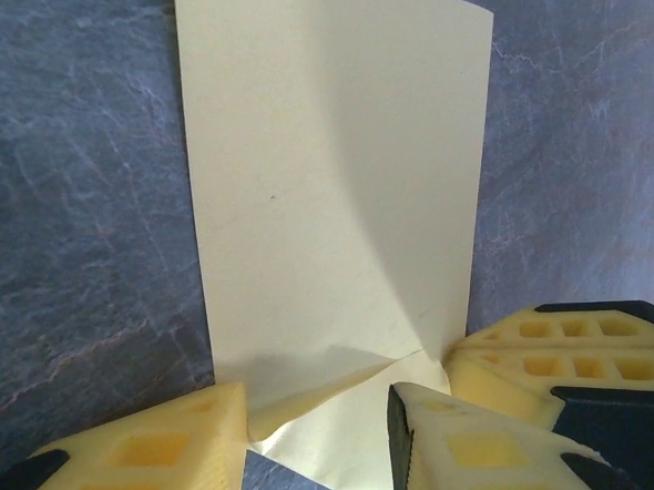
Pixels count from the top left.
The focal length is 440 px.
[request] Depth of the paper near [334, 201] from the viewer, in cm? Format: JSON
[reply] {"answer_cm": 10.8}
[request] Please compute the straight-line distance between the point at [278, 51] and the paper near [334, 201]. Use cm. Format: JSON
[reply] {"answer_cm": 3.6}
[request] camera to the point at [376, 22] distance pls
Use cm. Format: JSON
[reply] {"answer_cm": 11.0}
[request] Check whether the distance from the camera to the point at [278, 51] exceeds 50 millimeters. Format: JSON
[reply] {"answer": true}
